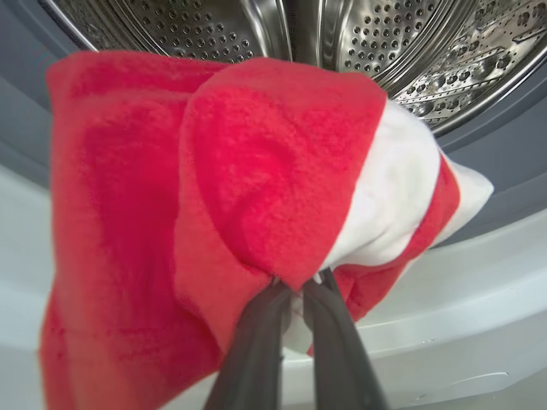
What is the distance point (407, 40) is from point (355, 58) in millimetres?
82

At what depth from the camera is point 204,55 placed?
16.79 inches

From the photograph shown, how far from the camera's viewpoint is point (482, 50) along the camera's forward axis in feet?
1.008

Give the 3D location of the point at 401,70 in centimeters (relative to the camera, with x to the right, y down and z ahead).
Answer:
(20.3, -21.6, 41.7)

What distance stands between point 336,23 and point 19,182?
15.92 inches

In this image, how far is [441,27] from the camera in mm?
372

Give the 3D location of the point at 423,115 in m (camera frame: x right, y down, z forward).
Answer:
(0.202, -0.122, 0.356)

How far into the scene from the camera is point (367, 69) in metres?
0.429

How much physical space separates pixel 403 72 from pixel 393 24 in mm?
72

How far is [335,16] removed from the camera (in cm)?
36.6

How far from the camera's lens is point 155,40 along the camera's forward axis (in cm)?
41.0

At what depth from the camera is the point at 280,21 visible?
0.380 meters

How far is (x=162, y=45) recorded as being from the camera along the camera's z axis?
0.414 metres

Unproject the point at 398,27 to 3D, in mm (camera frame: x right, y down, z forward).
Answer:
(184, -265, 384)

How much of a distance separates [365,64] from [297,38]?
117 millimetres

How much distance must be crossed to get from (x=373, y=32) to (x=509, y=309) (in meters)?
0.402

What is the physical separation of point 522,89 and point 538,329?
0.534ft

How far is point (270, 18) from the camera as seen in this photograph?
1.245 feet
